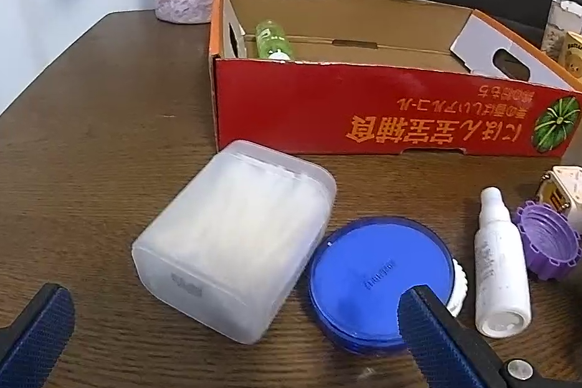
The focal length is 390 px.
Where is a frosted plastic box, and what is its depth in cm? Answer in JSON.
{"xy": [225, 252], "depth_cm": 14.6}
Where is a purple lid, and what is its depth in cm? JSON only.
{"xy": [550, 241], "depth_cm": 17.3}
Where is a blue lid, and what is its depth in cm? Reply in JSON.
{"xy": [360, 275], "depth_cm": 15.3}
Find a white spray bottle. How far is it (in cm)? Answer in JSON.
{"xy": [502, 275], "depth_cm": 14.4}
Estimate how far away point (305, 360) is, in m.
0.147
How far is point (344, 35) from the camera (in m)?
0.417
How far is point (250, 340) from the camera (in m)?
0.147
